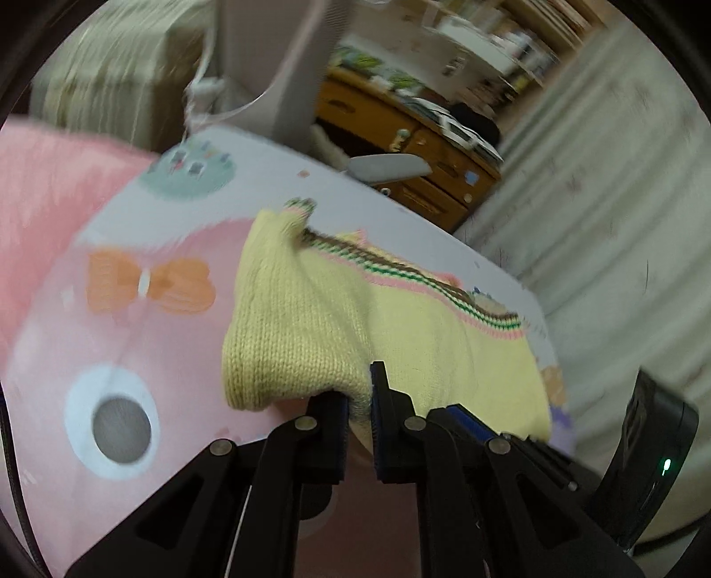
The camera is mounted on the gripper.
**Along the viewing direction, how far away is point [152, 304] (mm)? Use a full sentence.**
The distance between the lens and point [152, 304] is 144 millimeters.

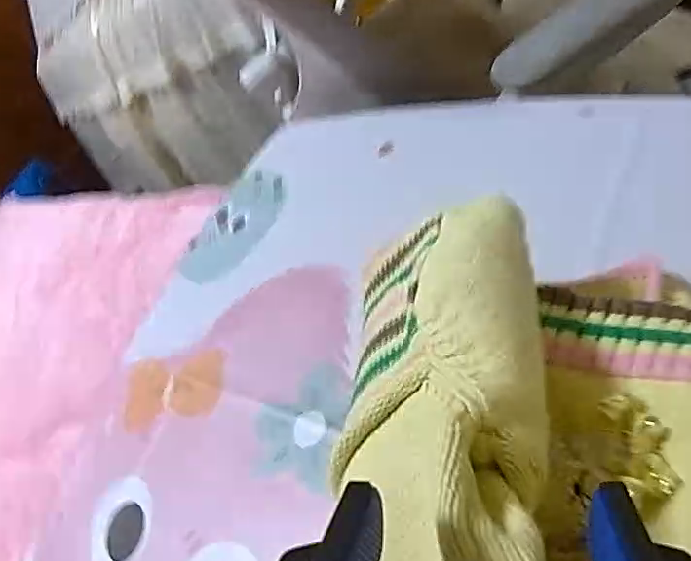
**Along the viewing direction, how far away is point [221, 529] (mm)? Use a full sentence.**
The distance between the lens and point [221, 529] is 303 millimeters.

